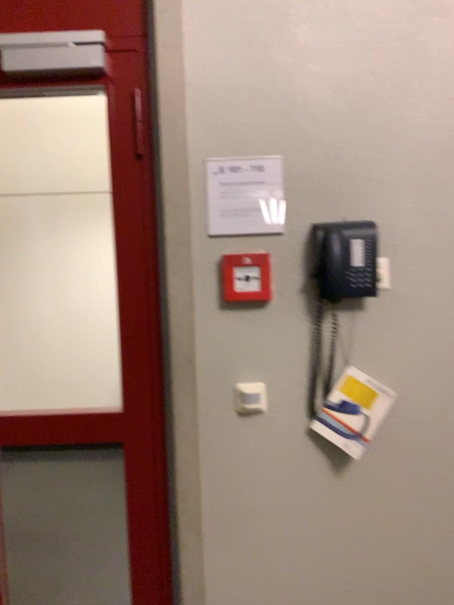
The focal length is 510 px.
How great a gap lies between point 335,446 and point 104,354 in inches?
123

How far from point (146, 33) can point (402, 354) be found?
1150 mm

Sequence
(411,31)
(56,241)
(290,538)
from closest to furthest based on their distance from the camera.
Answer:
(411,31) → (290,538) → (56,241)

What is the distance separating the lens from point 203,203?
143cm

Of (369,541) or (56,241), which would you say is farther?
(56,241)

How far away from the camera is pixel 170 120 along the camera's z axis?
1.41 m

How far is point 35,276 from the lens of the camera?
4.20m

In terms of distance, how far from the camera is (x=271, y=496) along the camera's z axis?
1493 mm

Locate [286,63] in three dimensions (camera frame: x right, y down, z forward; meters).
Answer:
(0.17, -0.64, 1.41)

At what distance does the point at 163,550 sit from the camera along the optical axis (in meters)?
1.54

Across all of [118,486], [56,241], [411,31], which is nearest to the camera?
[411,31]

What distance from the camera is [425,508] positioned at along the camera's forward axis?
1.50 metres

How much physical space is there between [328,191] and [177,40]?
0.59 meters

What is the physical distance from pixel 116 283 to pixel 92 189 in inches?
114

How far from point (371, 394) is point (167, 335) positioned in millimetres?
597

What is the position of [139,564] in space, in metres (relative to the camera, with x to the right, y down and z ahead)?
(-0.27, 0.83, 1.56)

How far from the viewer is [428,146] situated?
1427 mm

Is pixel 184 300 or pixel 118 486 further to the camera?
pixel 118 486

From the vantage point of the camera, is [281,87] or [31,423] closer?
[281,87]

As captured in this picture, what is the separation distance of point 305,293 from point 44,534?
232cm

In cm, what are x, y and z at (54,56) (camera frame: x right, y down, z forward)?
(-48, -66, 141)

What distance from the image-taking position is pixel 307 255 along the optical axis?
4.66ft

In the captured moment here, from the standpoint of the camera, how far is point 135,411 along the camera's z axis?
60.4 inches
